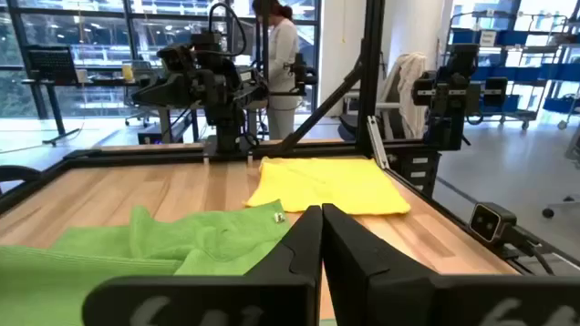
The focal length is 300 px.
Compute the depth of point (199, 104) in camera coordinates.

Roughly 24.1 inches.

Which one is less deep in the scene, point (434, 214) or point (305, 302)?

Point (305, 302) sits closer.

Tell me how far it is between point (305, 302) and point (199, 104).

They're about 24.6 inches apart.

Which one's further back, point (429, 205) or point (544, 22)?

Point (544, 22) lies farther out.

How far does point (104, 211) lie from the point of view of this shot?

Roughly 19.5 inches.

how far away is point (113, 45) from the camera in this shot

Depth: 136.3 inches.

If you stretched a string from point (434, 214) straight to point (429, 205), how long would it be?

It comes to 1.4 inches.

